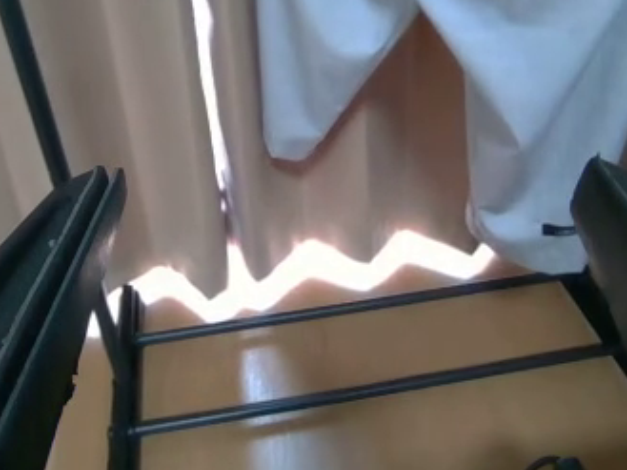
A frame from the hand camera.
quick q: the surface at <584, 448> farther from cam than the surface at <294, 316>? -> no
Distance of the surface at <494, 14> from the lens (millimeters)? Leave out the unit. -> 558
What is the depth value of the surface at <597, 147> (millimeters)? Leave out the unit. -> 640
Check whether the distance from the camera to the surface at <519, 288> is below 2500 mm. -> yes
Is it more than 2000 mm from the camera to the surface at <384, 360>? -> no
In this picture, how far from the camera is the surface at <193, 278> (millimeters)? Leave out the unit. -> 1043
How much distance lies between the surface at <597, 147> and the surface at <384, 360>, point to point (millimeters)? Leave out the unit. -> 467
